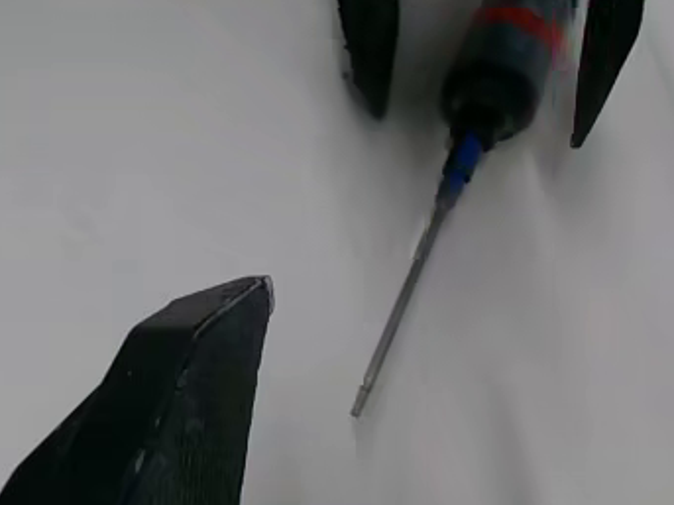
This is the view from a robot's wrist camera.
The z-distance from the camera to the slim pen-shaped electric screwdriver at (519,30) is 0.235m.
The estimated depth of the surface at (209,397) from the camera is 0.079m.
Between the surface at (584,254) and the surface at (199,460), the greater distance from the camera belongs to the surface at (584,254).
distance from the slim pen-shaped electric screwdriver at (519,30) to the surface at (199,460) is roughly 0.195m
The camera is separated from the surface at (553,342) by 0.251m.
